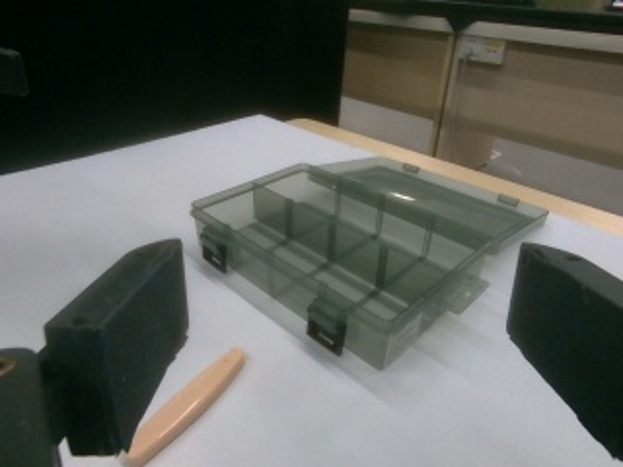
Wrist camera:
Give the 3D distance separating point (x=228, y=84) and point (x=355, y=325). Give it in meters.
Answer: Somewhere around 0.93 meters.
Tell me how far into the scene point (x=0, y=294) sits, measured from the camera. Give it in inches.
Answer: It's 12 inches away.
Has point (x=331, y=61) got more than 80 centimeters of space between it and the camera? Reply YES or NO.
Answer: YES
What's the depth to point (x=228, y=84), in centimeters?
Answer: It's roughly 104 centimeters from the lens.
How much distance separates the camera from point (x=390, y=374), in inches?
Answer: Somewhere near 10 inches.
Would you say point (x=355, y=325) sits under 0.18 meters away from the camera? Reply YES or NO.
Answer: NO
